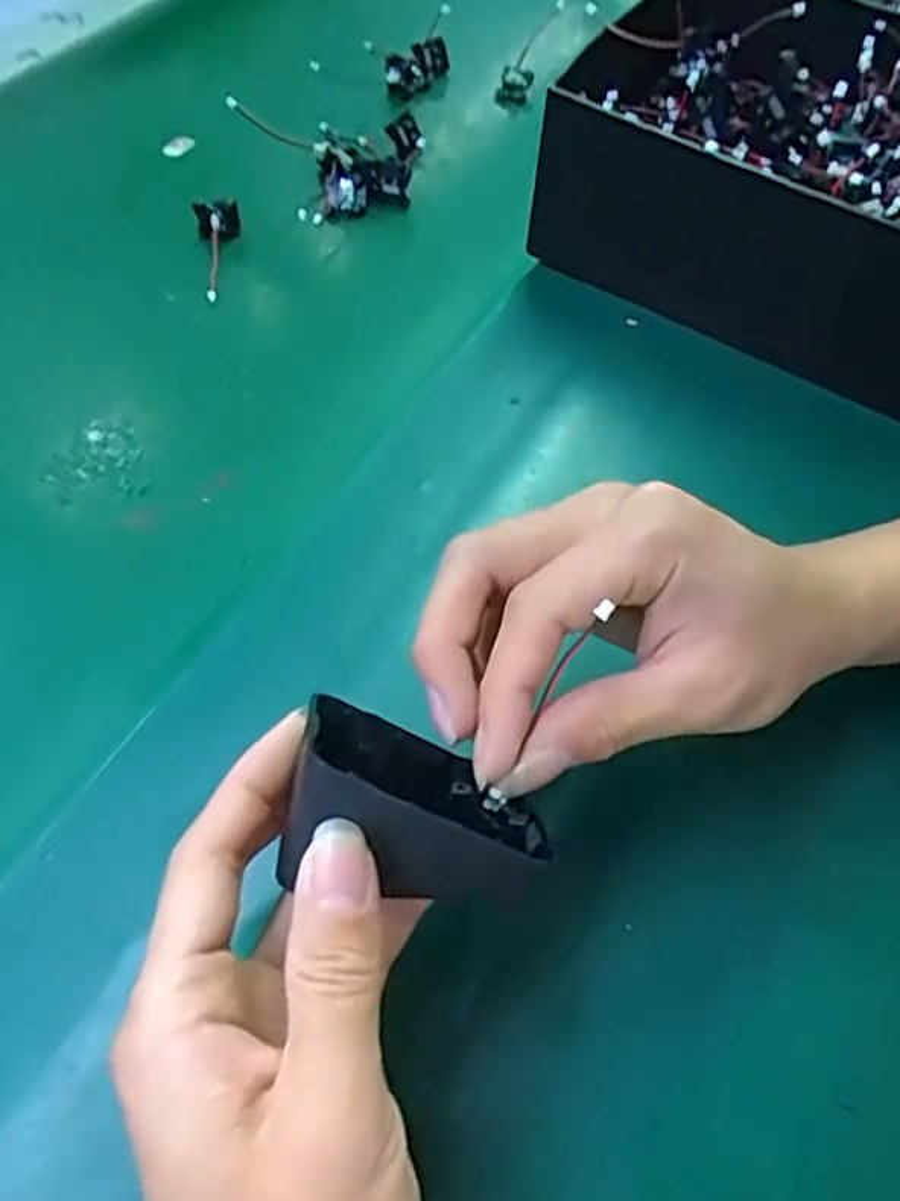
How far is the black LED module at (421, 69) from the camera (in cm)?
59.7
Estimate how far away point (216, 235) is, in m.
0.464
